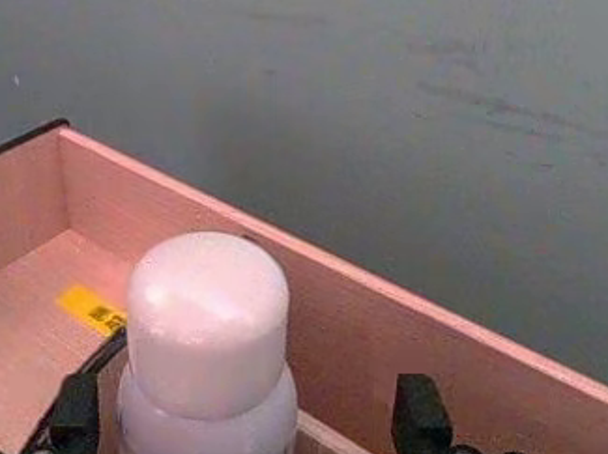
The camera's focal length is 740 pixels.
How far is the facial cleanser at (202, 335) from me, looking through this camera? 0.148 m
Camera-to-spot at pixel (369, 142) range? 0.337 m
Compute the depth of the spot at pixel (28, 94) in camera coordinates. 0.471 m
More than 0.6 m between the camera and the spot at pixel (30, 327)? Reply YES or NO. NO
